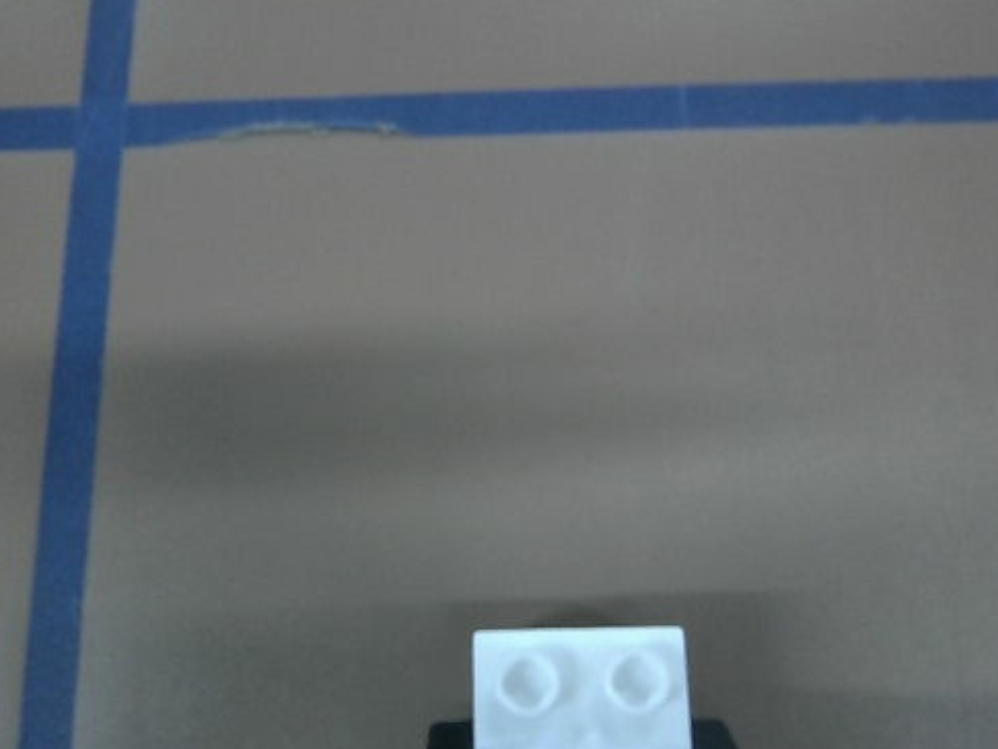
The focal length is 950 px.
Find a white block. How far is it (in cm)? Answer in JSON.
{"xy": [583, 710], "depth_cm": 14.1}
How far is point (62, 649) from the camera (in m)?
0.17
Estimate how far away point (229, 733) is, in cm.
17.0
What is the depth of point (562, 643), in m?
0.14
